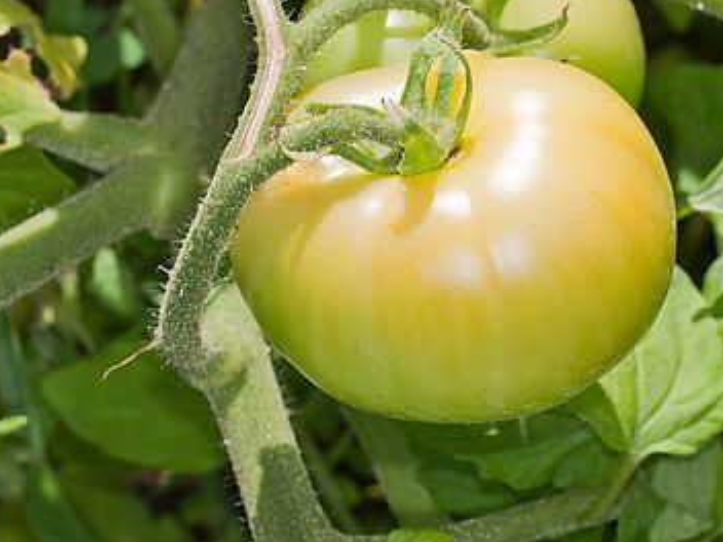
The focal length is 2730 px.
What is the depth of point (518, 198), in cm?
48.1
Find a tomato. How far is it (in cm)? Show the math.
Location: (469, 251)
Opposite edges: (259, 317), (670, 185)
Size in the image = √((670 − 259)² + (317 − 185)²) = 432 px
Physical size ≈ 7.7 cm
Distance = focal length × physical size / size in the image = 2730 × 7.7 / 432 = 48.7 cm
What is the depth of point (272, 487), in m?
0.55
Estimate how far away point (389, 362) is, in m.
0.49
